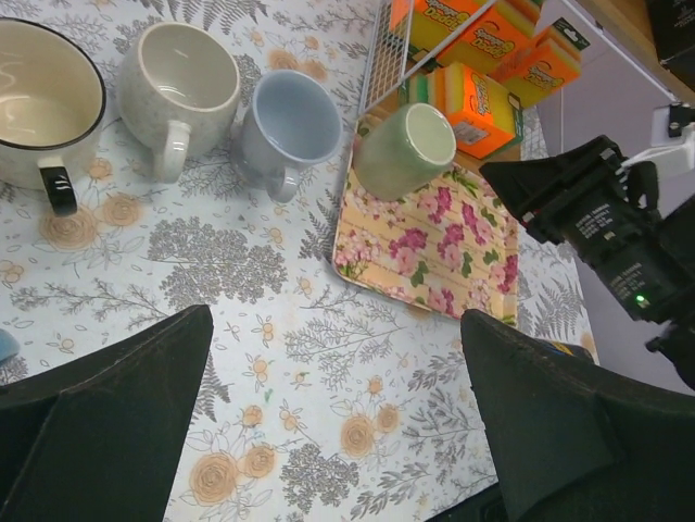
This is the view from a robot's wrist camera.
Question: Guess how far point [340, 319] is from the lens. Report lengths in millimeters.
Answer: Somewhere near 452 millimeters.

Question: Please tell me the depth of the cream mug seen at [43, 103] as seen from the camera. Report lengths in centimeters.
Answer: I'd say 34.0 centimeters.

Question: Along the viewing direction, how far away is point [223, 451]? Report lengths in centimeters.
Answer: That's 36.2 centimeters.

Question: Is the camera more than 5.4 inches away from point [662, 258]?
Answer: Yes

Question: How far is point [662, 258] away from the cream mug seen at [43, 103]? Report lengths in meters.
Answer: roughly 0.502 meters

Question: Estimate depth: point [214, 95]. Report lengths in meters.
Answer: It's 0.370 meters away.

